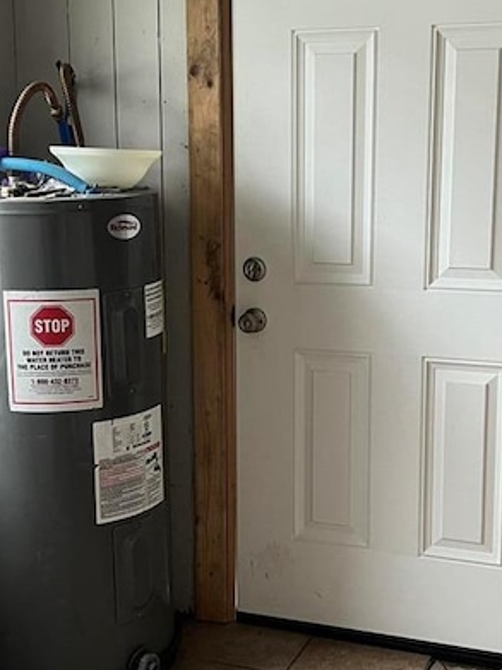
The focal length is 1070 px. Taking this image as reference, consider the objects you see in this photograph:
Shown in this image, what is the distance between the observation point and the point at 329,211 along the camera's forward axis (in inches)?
105

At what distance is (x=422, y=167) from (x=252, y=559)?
116 cm

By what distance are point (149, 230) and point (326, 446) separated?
0.75m

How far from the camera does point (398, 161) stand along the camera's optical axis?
2577 mm

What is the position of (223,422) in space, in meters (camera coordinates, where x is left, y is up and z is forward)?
(0.07, -0.23, 2.87)

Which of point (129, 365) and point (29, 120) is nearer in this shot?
point (129, 365)

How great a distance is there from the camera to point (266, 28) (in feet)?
8.69

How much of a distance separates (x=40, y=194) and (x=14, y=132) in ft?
0.61

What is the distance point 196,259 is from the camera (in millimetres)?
2812

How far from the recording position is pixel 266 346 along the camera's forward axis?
9.22 feet

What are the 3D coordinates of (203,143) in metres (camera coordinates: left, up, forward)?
(0.12, 0.49, 2.74)

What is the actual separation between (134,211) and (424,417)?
0.89 meters

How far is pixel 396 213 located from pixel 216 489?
0.90m

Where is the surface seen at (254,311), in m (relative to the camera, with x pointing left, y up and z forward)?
(-0.01, 0.06, 2.80)

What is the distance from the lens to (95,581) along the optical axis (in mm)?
2520

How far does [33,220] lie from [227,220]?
606 mm

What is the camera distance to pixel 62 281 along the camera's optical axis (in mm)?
2353

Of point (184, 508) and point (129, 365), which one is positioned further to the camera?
point (184, 508)

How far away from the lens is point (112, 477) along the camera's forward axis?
249 cm

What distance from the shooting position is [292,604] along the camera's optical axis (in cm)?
291
